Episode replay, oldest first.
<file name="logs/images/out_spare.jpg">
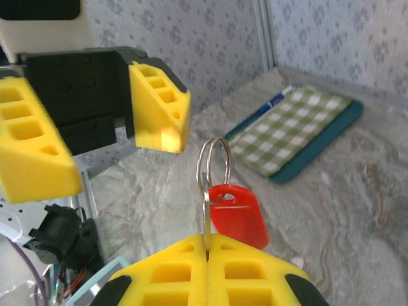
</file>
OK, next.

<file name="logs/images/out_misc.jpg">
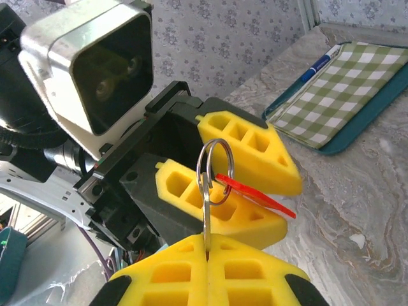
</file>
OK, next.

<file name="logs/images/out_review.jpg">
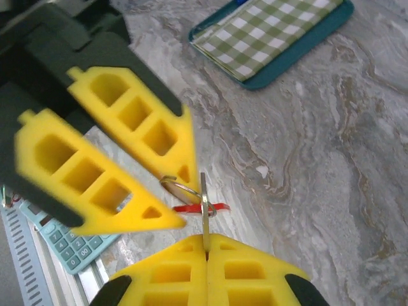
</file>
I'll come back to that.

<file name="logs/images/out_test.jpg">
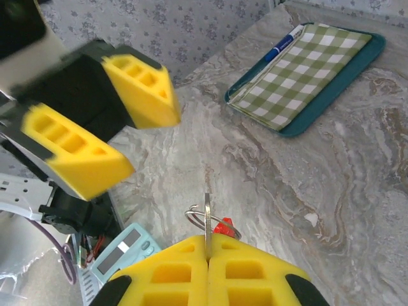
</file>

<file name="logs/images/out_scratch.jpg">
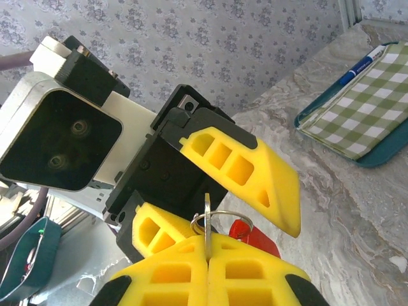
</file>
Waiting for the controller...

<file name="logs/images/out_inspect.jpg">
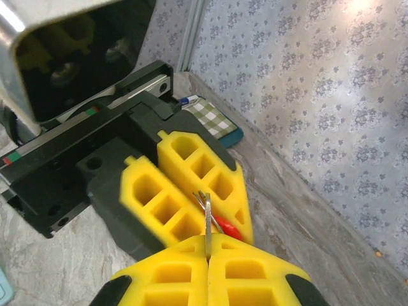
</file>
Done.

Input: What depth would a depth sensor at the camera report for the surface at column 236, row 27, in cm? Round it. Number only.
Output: 75
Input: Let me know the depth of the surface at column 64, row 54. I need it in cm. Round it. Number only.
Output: 7
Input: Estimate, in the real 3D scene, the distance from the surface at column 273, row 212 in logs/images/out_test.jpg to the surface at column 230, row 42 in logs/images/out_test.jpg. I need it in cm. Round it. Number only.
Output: 54
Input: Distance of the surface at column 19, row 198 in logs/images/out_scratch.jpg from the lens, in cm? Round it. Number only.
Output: 118
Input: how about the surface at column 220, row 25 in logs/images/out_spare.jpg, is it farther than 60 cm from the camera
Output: Yes.
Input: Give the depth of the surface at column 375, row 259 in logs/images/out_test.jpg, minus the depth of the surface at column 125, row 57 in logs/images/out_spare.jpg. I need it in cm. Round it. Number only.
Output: 17
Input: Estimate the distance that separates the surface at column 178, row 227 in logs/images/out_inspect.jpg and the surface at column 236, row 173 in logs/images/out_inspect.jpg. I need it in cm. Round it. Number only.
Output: 4
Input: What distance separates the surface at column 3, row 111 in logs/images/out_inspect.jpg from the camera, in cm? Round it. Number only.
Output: 13
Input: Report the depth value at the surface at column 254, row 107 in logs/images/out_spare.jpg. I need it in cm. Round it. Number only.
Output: 73
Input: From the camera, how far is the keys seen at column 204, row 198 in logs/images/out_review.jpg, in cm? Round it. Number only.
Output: 8
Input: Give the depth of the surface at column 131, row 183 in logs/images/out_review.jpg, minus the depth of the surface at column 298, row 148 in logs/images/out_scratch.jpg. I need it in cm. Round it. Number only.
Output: -47
